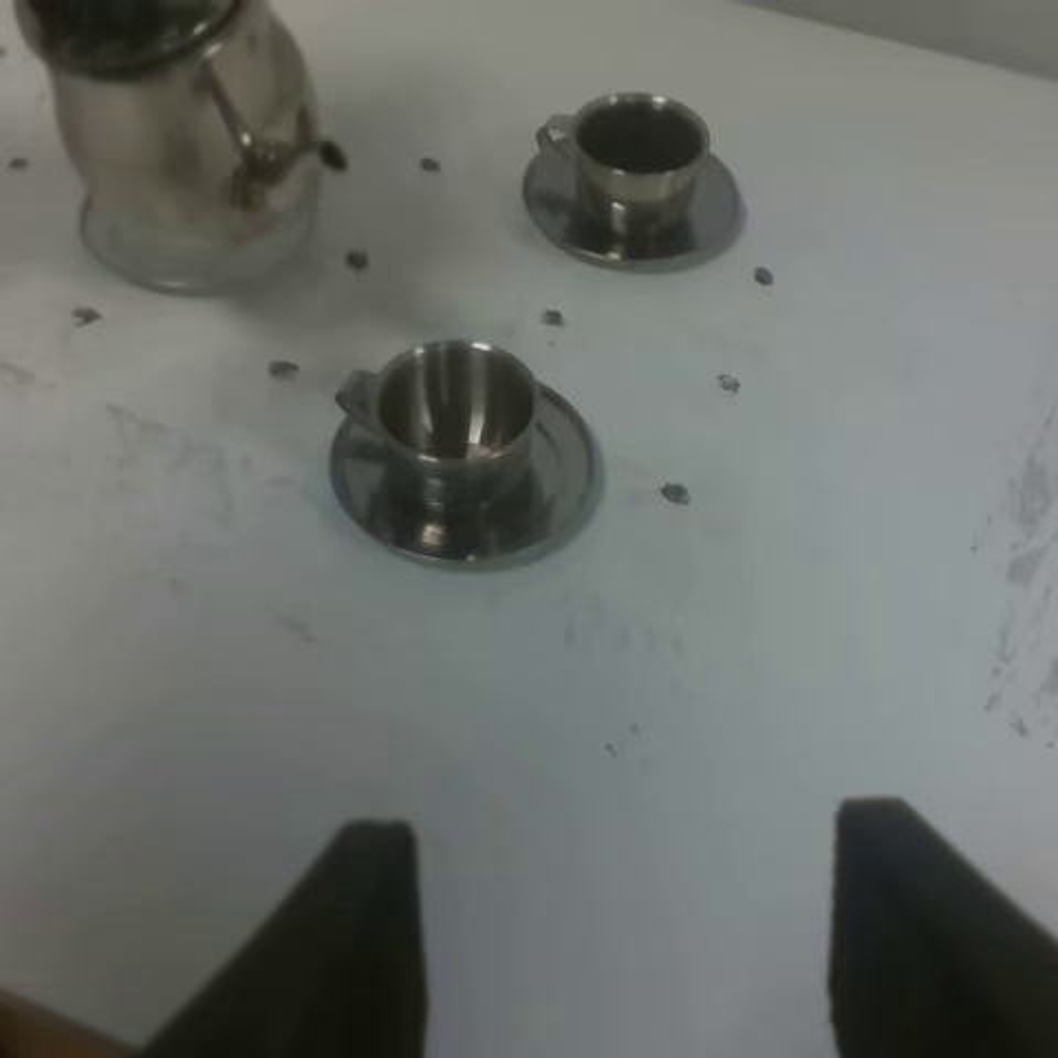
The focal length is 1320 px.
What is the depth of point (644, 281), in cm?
55.9
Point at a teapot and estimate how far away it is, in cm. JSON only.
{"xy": [192, 131], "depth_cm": 46.0}
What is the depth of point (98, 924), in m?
0.107
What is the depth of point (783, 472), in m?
0.491
